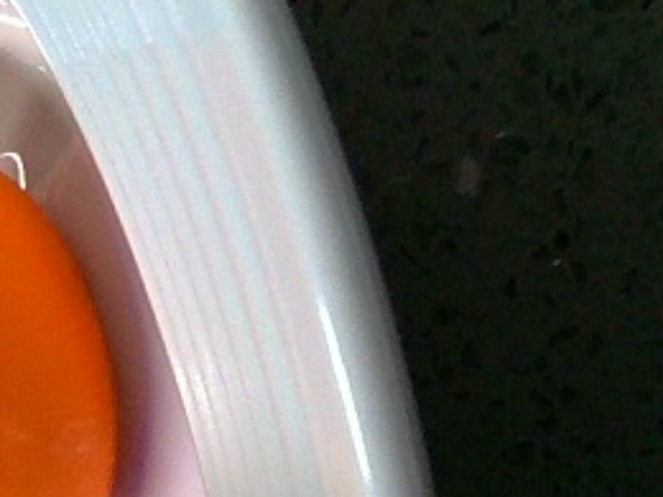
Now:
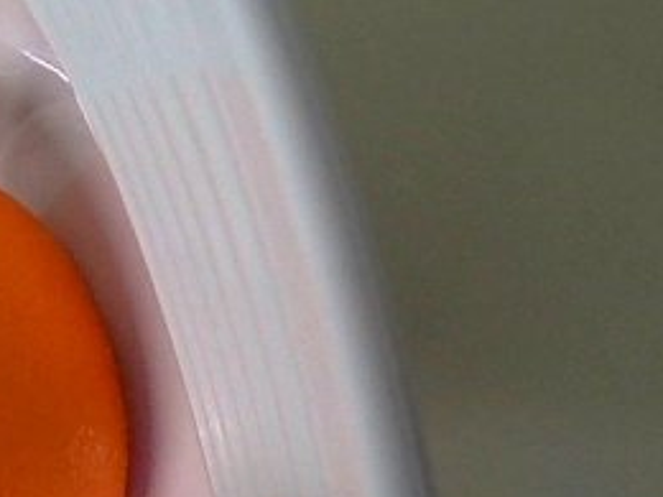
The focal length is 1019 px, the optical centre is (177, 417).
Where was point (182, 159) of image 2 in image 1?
moved
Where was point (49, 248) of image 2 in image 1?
moved
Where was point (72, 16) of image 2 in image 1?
moved
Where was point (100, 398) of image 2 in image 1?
moved
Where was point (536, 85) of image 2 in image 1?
out of view
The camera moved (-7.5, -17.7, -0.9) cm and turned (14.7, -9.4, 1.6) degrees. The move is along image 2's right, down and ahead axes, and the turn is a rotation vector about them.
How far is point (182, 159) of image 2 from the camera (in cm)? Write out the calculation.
Same point in image 1: it moved, so can't triangulate
Depth ~ 6.5 cm
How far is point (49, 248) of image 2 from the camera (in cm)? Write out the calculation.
Same point in image 1: it moved, so can't triangulate
Depth ~ 13.9 cm
